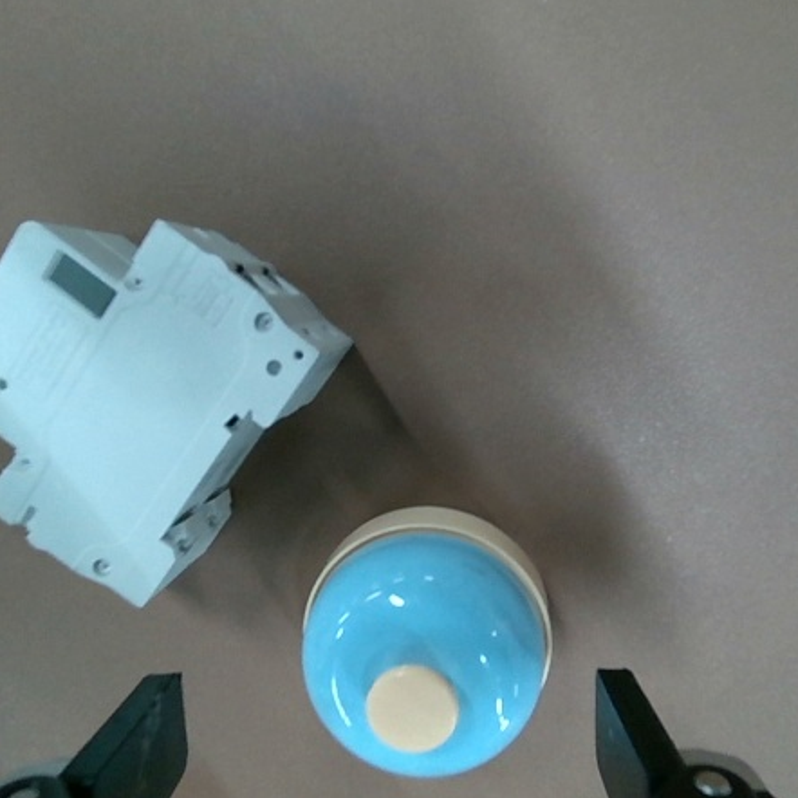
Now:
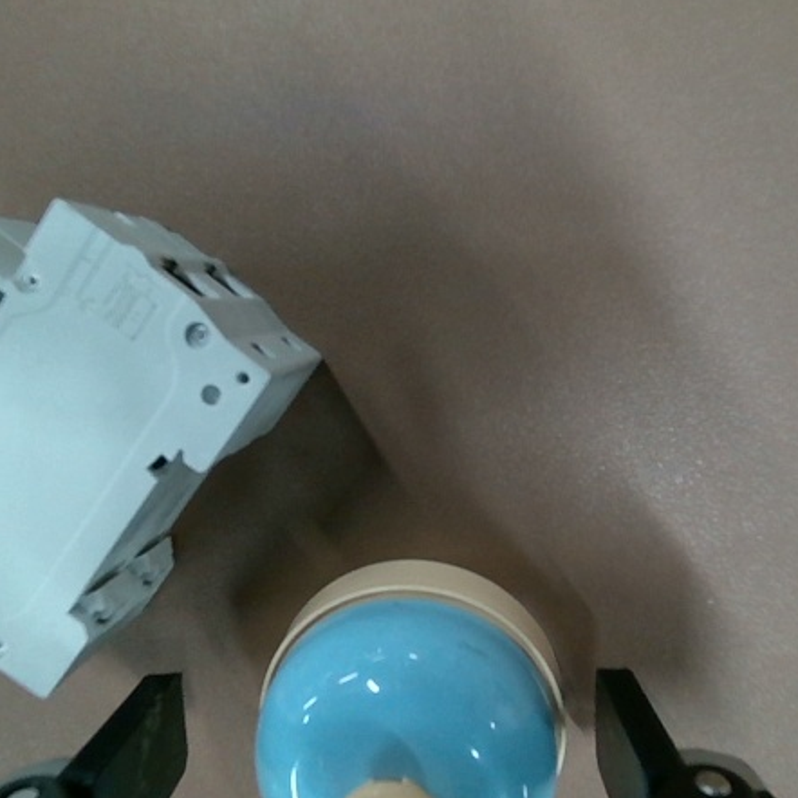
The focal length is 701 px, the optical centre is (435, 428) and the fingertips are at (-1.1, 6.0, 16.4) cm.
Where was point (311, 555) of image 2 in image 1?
[343, 504]
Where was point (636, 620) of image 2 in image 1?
[608, 554]
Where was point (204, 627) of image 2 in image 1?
[256, 562]
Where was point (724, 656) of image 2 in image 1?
[682, 584]
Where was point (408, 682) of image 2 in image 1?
[425, 597]
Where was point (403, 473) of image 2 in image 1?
[418, 436]
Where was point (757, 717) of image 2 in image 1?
[709, 634]
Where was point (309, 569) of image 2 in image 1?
[342, 515]
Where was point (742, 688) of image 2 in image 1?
[696, 611]
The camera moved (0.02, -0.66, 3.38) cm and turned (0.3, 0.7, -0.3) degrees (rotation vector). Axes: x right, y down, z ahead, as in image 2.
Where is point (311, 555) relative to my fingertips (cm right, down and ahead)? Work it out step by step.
Same point in image 1: (343, 504)
Lens distortion: small
With the camera's turn undone = (343, 504) rotated by (-0.3, -0.7, 0.3) degrees = (334, 507)
Shift in y = 507 − 555 = -48 px
Pixels from centre = 507 − 428 = 79 px
Depth = (focal length × move down − pixels from centre × move ahead) ÷ shift = (701 × (-0.66) − 79 × 3.38) ÷ (-48) = (-462.66 − 267.02) ÷ (-48) = -729.68 ÷ (-48) = 15.2 cm
Right of the camera = (x − centre x) × depth ÷ focal length = (311 − 435) × 15.2 ÷ 701 = -2.7 cm
Down from the camera = (y − centre y) × depth ÷ focal length = (555 − 428) × 15.2 ÷ 701 = 2.8 cm
From the fingertips = (right, down, depth) − fingertips = (-2.7, 2.8, 15.2) − (-1.1, 6.0, 16.4) = (-1.6, -3.2, -1.2) cm
Would closing now pinch that exact spot? no
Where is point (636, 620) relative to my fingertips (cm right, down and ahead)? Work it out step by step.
Same point in image 1: (608, 554)
Lens distortion: small
With the camera's turn undone = (608, 554) rotated by (-0.3, -0.7, 0.3) degrees = (598, 558)
Shift in y = 558 − 620 = -62 px
Pixels from centre = 558 − 428 = 130 px
Depth = (focal length × move down − pixels from centre × move ahead) ÷ shift = (701 × (-0.66) − 130 × 3.38) ÷ (-62) = (-462.66 − 439.4) ÷ (-62) = -902.06 ÷ (-62) = 14.5 cm
Right of the camera = (x − centre x) × depth ÷ focal length = (636 − 435) × 14.5 ÷ 701 = 4.2 cm
Down from the camera = (y − centre y) × depth ÷ focal length = (620 − 428) × 14.5 ÷ 701 = 4.0 cm
From the fingertips = (right, down, depth) − fingertips = (4.2, 4.0, 14.5) − (-1.1, 6.0, 16.4) = (5.3, -2.0, -1.9) cm
Would closing now pinch that exact spot? no
